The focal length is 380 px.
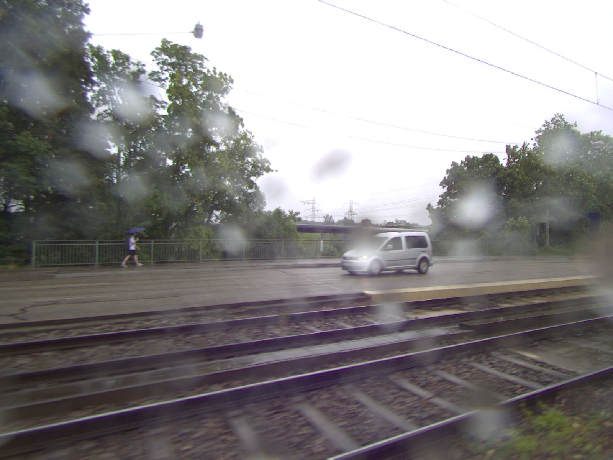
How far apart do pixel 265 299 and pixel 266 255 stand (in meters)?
16.7

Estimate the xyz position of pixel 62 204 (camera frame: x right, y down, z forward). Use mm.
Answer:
(-11332, -1140, 18183)

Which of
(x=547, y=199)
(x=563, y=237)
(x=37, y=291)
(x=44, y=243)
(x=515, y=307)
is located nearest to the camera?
(x=515, y=307)

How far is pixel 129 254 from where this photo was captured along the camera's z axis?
20469 millimetres

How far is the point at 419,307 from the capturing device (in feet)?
28.3

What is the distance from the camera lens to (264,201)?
2965cm

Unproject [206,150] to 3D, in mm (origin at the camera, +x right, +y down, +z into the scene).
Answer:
(-6155, -4757, 23752)

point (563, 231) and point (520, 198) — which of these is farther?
point (563, 231)

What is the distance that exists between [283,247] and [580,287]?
17.1 m

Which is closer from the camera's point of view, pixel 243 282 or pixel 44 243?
pixel 243 282

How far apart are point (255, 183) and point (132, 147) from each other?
8.53 meters

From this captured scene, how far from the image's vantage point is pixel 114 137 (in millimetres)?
19855

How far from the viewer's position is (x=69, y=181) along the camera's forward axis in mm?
17992

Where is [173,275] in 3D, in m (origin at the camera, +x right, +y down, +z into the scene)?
(-4.95, 1.63, 14.37)

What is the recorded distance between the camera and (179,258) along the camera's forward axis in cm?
2380

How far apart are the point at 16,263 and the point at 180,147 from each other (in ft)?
34.7

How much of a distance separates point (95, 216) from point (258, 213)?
923 cm

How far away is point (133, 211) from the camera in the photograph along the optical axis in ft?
64.4

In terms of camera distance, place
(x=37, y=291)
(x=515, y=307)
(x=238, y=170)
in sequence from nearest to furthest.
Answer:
(x=515, y=307) < (x=37, y=291) < (x=238, y=170)

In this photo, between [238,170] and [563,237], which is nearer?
[238,170]

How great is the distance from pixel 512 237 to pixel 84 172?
3497 cm

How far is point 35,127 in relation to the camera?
57.4 ft

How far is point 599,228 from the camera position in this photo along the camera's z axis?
51837mm
